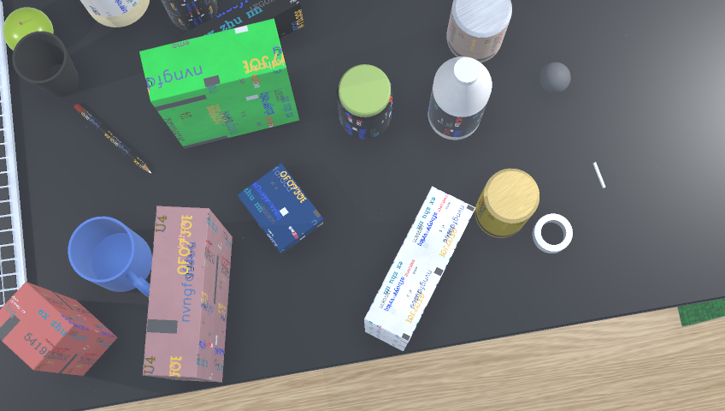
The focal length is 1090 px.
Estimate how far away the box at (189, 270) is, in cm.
118.5
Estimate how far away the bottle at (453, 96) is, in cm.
128.5
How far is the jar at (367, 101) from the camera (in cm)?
133.7
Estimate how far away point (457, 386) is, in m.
2.053
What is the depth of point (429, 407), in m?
2.047
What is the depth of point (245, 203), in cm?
138.3
